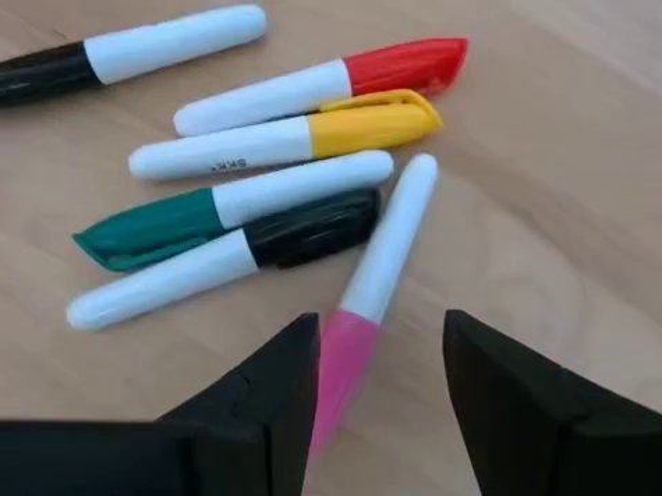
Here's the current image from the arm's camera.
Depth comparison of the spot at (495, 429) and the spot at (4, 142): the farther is the spot at (4, 142).
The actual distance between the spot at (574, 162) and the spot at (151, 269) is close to 131 mm.
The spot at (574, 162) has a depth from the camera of 142 mm.
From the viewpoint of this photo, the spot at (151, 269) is 120 mm away.
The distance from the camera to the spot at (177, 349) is 126 mm.
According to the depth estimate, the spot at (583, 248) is 138 mm from the camera.
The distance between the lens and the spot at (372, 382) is 128 mm.
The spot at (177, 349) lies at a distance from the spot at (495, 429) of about 86 mm.
